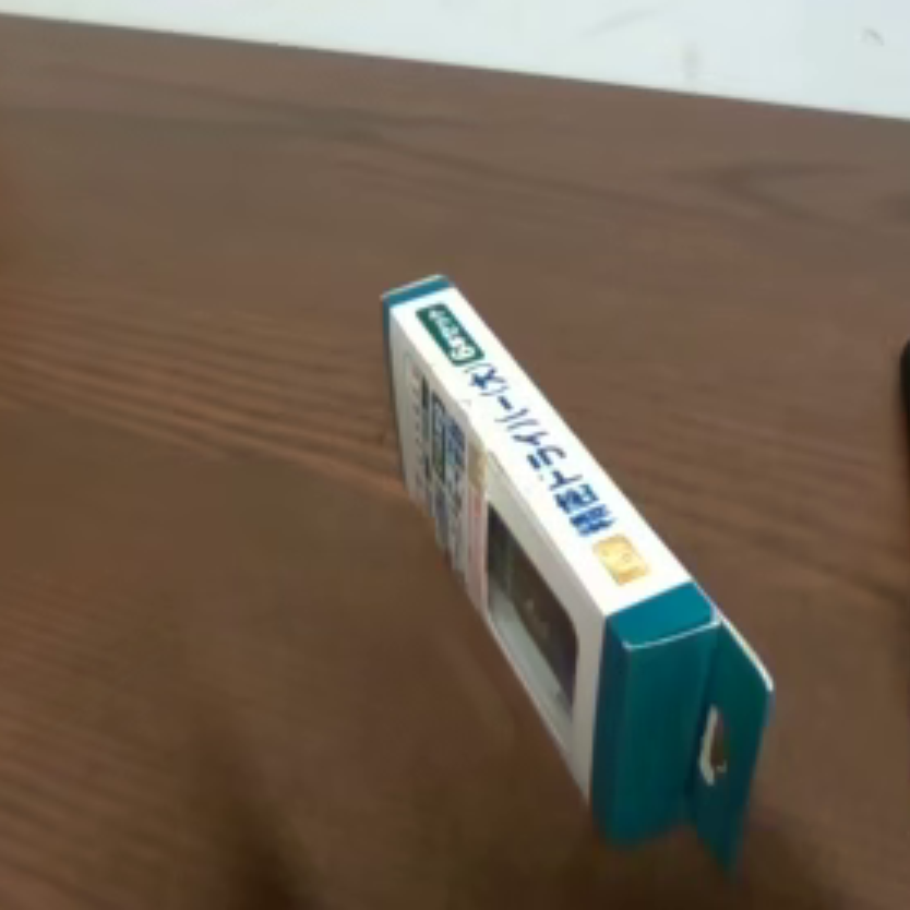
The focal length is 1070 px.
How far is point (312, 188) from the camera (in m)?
0.516
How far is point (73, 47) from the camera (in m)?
0.669
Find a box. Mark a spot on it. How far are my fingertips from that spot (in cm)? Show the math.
Where the fingertips would meet: pixel (379, 698), depth ≈ 9.5 cm
Box: pixel (639, 675), depth ≈ 20.9 cm
Forward = object depth - fingertip depth = 20.9 - 9.5 = 11.4 cm
Right of the fingertips ≈ 5.0 cm
Down from the fingertips ≈ 3.6 cm
Distance = sqrt(forward^2 + right^2 + down^2) = sqrt(11.4^2 + 5.0^2 + 3.6^2) = 13.0 cm
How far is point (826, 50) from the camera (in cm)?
56.5
